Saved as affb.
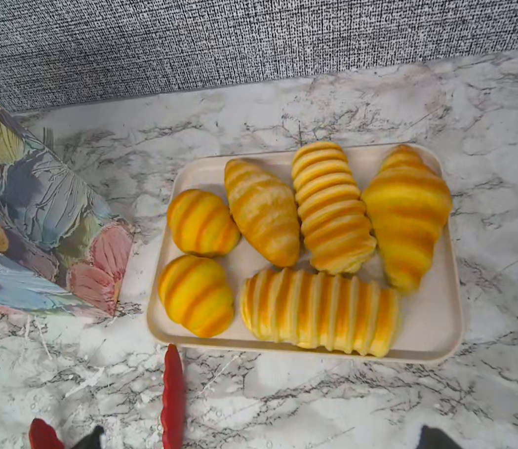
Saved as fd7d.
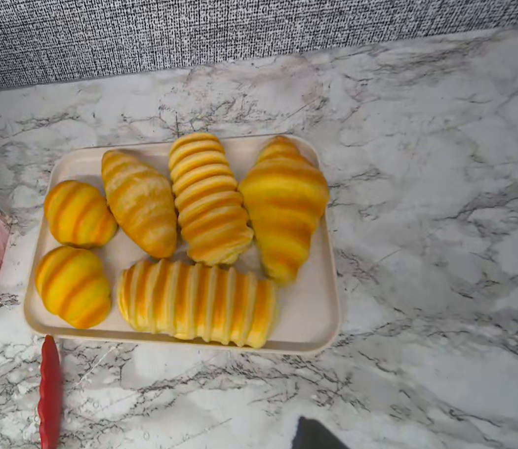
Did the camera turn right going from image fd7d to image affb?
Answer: No
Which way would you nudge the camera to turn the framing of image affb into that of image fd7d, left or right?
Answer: Right
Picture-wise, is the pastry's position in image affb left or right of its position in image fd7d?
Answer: Right
